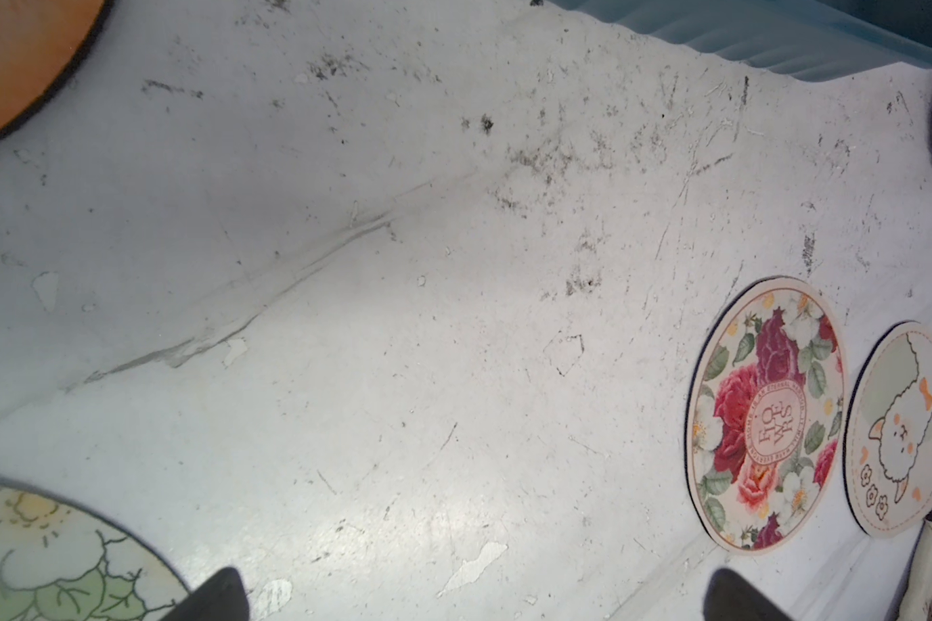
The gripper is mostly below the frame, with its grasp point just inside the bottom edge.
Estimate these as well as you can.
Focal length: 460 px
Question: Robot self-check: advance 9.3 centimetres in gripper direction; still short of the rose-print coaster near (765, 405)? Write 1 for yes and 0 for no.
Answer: 1

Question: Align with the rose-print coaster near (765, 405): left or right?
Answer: It's right for the rose-print coaster near (765, 405).

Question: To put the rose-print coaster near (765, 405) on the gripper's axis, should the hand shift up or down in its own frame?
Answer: Shift down.

